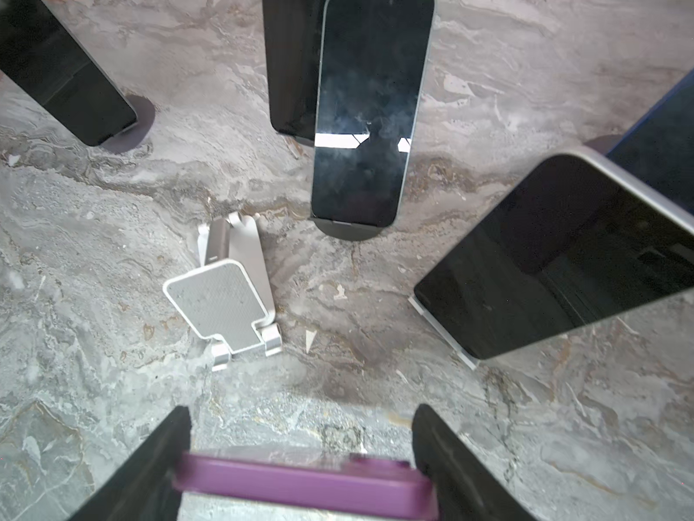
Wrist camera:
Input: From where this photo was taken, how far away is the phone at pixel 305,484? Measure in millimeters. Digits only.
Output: 75
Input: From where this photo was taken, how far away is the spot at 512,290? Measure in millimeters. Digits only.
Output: 189
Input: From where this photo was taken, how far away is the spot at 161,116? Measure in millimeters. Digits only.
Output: 345
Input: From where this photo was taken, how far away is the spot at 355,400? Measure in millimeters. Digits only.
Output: 252
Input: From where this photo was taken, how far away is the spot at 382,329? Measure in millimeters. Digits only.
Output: 268
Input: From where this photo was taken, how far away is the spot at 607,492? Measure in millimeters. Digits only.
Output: 238
